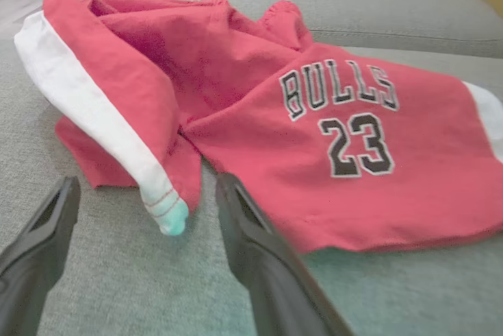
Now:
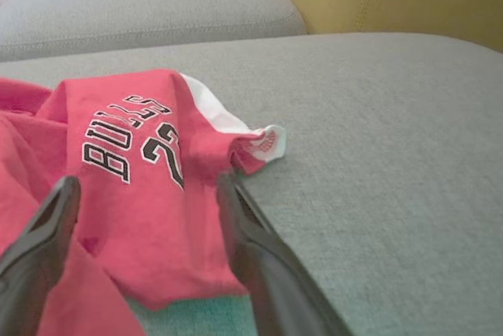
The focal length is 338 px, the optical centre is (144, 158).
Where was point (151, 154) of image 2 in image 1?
moved
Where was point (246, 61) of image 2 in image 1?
[493, 80]
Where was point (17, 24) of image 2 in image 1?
hidden
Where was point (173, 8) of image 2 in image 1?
[361, 9]
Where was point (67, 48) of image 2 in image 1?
hidden
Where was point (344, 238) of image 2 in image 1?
out of view
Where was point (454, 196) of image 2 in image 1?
out of view
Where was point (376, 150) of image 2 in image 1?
out of view
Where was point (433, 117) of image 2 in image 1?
out of view
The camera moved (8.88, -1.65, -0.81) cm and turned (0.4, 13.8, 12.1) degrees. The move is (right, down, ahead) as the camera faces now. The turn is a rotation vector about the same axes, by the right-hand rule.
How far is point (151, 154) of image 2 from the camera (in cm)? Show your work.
In image 1: it moved, so can't triangulate
Depth ≈ 15.8 cm
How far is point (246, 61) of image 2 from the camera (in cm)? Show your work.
In image 1: (493, 80)
Lens distortion: too large to triangulate
Depth ≈ 31.0 cm
